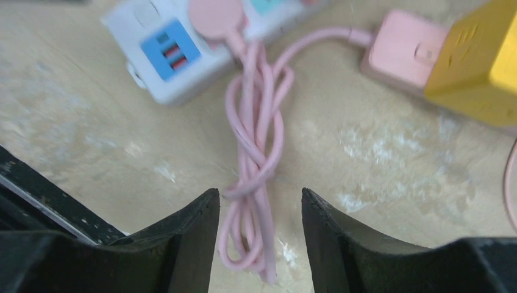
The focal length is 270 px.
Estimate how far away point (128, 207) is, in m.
0.232
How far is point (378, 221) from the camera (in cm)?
22.3
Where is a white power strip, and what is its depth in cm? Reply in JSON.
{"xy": [177, 63], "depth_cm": 19.1}
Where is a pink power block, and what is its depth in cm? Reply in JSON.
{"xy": [401, 57], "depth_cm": 18.8}
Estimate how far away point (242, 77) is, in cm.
19.0
